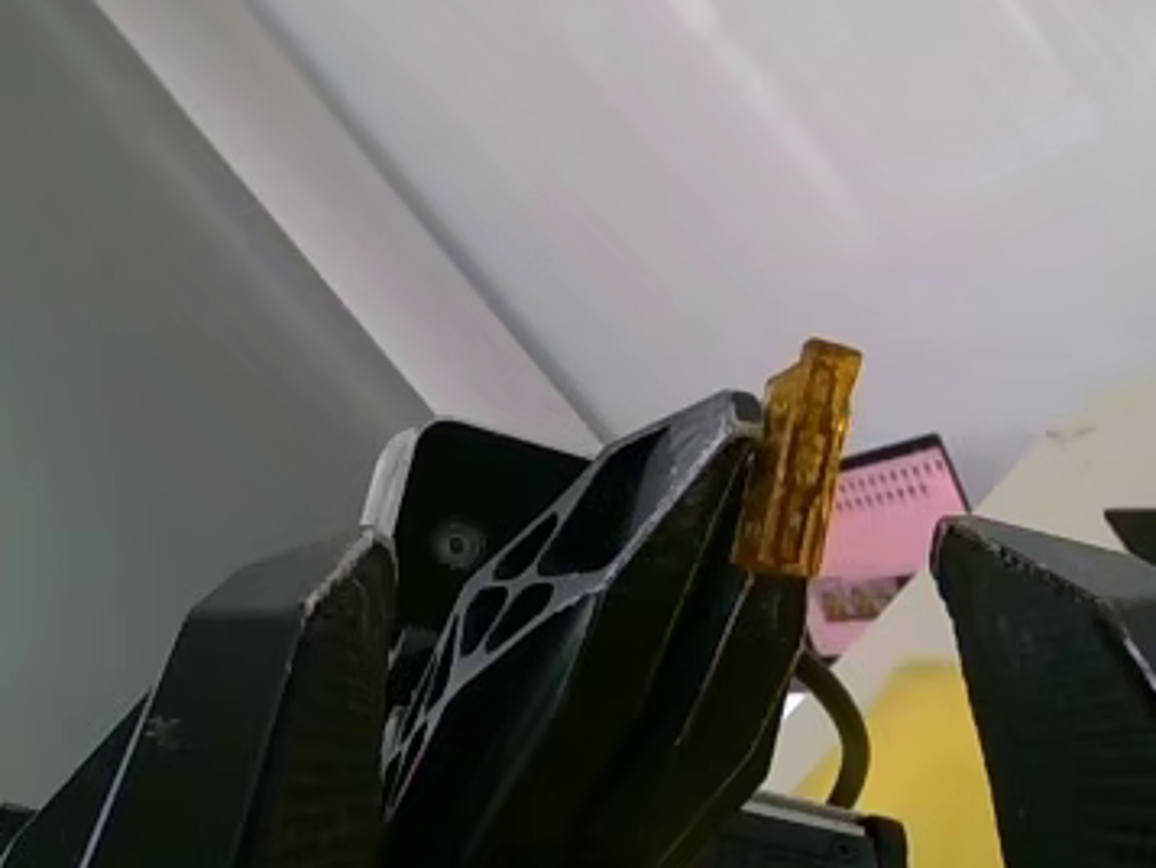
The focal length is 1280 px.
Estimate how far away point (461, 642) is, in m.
0.131
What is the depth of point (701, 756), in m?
0.106
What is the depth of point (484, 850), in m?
0.118
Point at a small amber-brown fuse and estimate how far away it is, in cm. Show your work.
Location: (807, 464)
Endpoints: (774, 574), (820, 342)
Apparent span = √((820 - 774)² + (574 - 342)²) = 237 px
Real span ≈ 1.8 cm
Distance from the camera = focal length · real span / apparent span = 1280 · 1.8 / 237 = 9.7 cm
